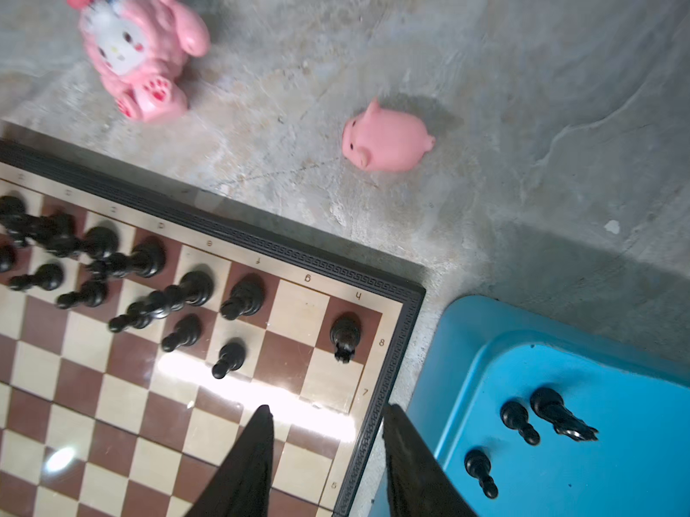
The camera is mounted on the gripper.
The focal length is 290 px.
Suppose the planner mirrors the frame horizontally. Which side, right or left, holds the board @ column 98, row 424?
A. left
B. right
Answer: B
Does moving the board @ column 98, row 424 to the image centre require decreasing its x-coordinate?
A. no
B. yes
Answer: A
